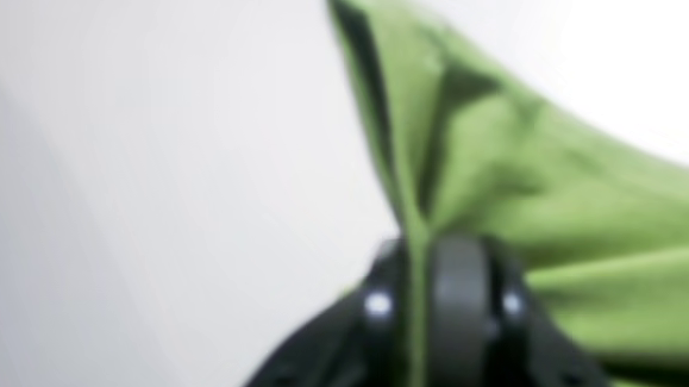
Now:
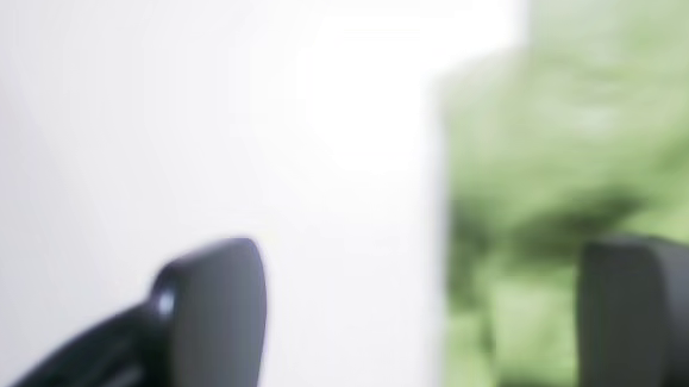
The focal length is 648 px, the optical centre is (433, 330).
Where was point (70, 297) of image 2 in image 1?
[88, 303]
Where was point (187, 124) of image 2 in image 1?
[194, 147]
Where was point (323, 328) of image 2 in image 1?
hidden
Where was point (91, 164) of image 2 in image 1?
[104, 183]
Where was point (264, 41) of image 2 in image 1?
[264, 74]
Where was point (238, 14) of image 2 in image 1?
[240, 50]
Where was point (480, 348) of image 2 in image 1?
moved
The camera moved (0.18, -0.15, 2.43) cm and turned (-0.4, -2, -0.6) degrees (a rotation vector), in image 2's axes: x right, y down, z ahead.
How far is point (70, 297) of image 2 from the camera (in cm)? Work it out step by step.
In image 1: (88, 303)
Lens distortion: small
With the camera's turn undone = (88, 303) rotated by (0.4, 2, 0.6) degrees = (117, 296)
Disparity in x = 117 − 70 = 47 px
Pixels from centre = 117 − 433 = -316 px
Depth = (focal length × move right − pixels from centre × move ahead) / disparity = (648 × 0.18 − (-316) × 2.43) / 47 = (116.64 − (-767.88)) / 47 = 884.52 / 47 = 18.8 cm
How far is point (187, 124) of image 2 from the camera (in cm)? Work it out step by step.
In image 1: (194, 147)
Lens distortion: small
With the camera's turn undone = (194, 147) rotated by (0.4, 2, 0.6) degrees = (221, 142)
Disparity in x = 221 − 187 = 34 px
Pixels from centre = 221 − 433 = -212 px
Depth = (focal length × move right − pixels from centre × move ahead) / disparity = (648 × 0.18 − (-212) × 2.43) / 34 = (116.64 − (-515.16)) / 34 = 631.8 / 34 = 18.6 cm
